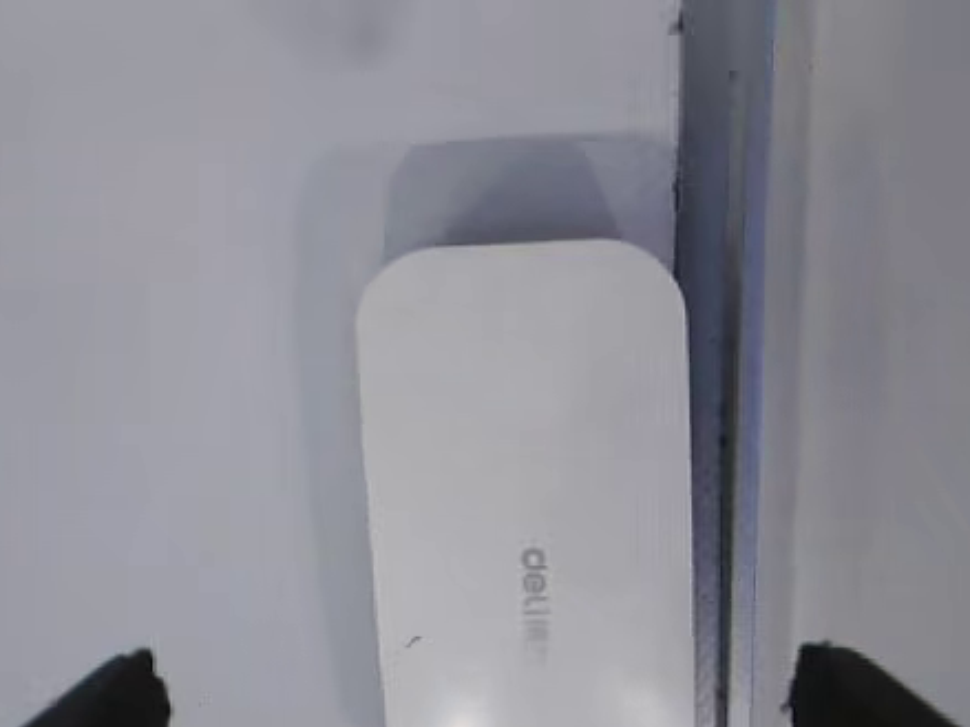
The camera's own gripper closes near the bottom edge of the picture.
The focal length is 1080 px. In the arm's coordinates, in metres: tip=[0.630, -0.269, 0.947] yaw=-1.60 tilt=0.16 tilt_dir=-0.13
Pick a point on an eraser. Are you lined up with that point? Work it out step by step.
Eraser: at (526, 564)
Spot straight below the gripper: (458, 487)
Error right in the picture ≈ 0.013 m
Error up in the picture ≈ -0.016 m
Picture right, in the arm's axes = (cos(yaw), sin(yaw)) = (cos(-1.60), sin(-1.60)) = (-0.029, -1.000)
Picture up, in the arm's axes = (-sin(yaw), cos(yaw)) = (1.000, -0.029)
Move = error right × picture right + error up × picture up = 0.013 × (-0.029, -1.000) + (-0.016) × (1.000, -0.029) = (-0.016, -0.013) m
Target = tip + move = (0.630, -0.269) + (-0.016, -0.013) = (0.614, -0.282) m
Distance to move = √((-0.016)² + (-0.013)²) = 0.021 m
Lined up (within 0.02 m)? 0.021 ≥ 0.02, so no
